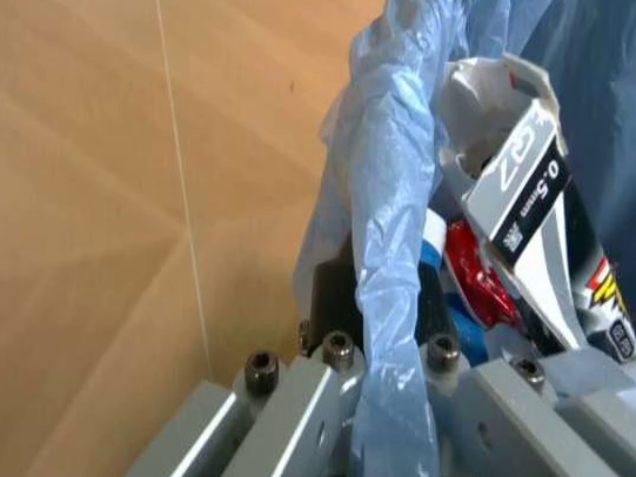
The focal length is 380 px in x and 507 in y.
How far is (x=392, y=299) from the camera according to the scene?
0.100 m

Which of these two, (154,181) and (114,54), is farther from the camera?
(114,54)

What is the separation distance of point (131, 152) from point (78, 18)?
0.658 ft

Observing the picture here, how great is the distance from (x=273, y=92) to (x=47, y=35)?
0.310 m

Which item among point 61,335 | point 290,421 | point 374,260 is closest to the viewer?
point 290,421

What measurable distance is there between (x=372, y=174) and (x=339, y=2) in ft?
2.117

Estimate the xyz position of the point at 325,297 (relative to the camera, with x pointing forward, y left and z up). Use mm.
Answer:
(114, -2, -13)

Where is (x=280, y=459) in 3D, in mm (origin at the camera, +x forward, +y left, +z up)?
(68, 7, -30)

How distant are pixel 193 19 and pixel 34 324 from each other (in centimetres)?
39.1

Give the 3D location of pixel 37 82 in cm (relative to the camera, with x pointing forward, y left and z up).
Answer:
(50.9, 36.2, 15.1)

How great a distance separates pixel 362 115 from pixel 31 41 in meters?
0.604

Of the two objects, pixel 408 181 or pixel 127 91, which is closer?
pixel 408 181

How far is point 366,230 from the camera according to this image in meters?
0.100

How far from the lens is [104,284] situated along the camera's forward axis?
1.384 ft

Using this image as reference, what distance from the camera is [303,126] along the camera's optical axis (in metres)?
0.554

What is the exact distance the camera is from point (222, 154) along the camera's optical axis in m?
0.513

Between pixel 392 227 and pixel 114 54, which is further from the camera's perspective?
pixel 114 54

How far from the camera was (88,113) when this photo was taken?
1.652ft

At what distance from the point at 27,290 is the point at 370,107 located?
441 millimetres

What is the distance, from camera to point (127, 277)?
0.429 meters

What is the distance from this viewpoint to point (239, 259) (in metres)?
0.458

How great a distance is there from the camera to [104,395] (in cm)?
38.0

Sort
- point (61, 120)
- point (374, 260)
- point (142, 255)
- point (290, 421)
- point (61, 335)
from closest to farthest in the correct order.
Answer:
point (290, 421) → point (374, 260) → point (61, 335) → point (142, 255) → point (61, 120)
